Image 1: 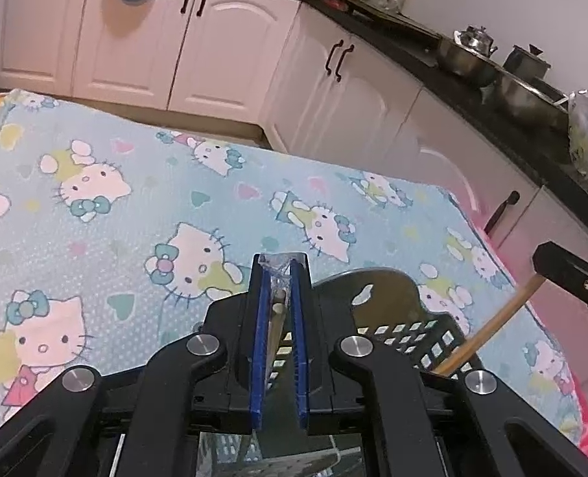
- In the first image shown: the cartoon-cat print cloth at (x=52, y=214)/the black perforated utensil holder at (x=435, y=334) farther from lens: The cartoon-cat print cloth
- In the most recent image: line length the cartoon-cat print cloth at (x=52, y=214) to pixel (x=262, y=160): 0.308 m
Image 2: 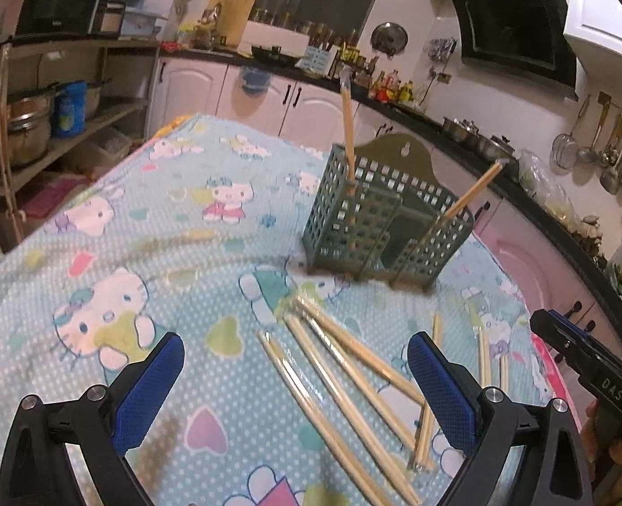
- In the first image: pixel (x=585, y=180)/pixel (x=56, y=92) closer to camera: Pixel (x=585, y=180)
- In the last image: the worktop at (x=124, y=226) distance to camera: 0.236 m
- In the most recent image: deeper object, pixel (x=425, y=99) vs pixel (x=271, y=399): Pixel (x=425, y=99)
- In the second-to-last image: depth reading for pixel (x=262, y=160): 0.563 m
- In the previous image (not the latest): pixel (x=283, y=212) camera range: 0.489 m
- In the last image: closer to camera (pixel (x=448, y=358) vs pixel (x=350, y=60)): Pixel (x=448, y=358)
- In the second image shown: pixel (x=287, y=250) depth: 0.303 m
